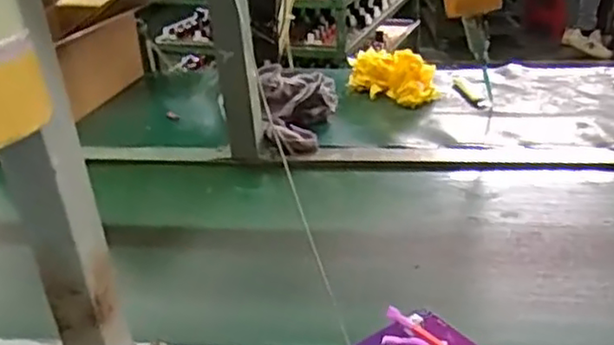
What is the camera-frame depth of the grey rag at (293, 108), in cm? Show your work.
Opposite edges: (296, 69), (296, 154)
Actual size parallel to the image plane ≈ 13.0 cm
Size in the image = 154 - 69 = 85 px
Focal length ≈ 670 px
Distance from the camera = focal length · actual size / size in the image = 670 · 13.0 / 85 = 102.5 cm
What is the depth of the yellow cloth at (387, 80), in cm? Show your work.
Opposite edges: (347, 82), (436, 85)
Actual size parallel to the image plane ≈ 15.5 cm
Size in the image = √((436 - 347)² + (85 - 82)²) = 89 px
Distance from the camera = focal length · actual size / size in the image = 670 · 15.5 / 89 = 116.7 cm
